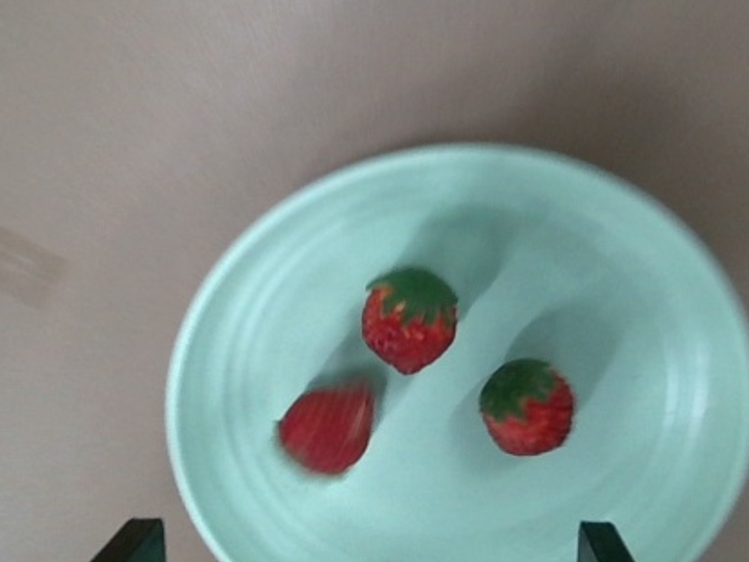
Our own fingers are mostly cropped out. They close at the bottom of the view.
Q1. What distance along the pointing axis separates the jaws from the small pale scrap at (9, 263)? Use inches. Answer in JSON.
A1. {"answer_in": 3.2}

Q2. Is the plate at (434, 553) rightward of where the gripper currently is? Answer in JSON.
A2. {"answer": true}

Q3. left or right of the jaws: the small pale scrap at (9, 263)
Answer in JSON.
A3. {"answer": "left"}

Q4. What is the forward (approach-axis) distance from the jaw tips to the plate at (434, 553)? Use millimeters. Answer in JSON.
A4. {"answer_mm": 104}

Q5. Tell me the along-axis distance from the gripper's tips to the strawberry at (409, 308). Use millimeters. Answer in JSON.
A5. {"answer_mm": 55}

